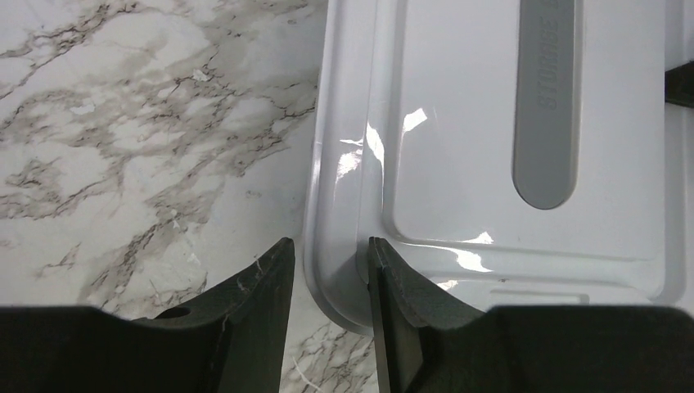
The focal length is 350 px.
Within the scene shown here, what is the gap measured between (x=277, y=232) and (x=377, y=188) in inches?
6.11

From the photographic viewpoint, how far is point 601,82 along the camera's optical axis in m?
0.184

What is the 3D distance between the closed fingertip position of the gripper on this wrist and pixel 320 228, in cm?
1.0

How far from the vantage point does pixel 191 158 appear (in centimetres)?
27.5

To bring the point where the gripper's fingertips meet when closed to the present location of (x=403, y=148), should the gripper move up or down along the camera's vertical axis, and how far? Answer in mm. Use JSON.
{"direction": "up", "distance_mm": 41}

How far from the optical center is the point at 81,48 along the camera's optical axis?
0.861ft

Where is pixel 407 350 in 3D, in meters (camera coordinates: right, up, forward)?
(0.010, -0.027, 0.063)

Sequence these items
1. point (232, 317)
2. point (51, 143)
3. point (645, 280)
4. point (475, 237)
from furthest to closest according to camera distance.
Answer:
1. point (51, 143)
2. point (645, 280)
3. point (475, 237)
4. point (232, 317)

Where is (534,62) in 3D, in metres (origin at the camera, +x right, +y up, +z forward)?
(0.092, 0.069, 0.175)

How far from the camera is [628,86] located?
0.188 metres

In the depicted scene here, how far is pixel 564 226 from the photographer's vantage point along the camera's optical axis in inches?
6.67

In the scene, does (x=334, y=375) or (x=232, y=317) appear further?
(x=334, y=375)

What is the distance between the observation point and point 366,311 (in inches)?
5.85

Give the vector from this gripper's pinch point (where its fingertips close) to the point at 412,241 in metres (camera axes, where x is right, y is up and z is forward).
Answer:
(0.034, 0.001, 0.003)

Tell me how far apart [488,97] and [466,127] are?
0.020 m

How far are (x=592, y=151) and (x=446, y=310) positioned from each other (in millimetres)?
153

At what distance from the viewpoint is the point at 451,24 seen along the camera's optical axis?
0.165 m

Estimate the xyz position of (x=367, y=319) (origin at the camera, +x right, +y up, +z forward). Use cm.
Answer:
(0.7, -5.0, 14.9)

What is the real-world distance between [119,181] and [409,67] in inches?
9.00

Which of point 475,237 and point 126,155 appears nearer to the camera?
point 475,237

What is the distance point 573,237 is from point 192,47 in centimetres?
29.4

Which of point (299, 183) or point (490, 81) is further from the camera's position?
point (299, 183)

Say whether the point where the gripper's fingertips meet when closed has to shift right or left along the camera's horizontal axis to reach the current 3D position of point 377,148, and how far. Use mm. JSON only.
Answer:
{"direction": "right", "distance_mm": 19}

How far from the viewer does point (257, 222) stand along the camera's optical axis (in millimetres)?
283

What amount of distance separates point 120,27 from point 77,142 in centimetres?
9.4

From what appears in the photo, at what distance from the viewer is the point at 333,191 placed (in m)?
0.144

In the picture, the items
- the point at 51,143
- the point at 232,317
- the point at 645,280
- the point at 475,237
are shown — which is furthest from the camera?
the point at 51,143
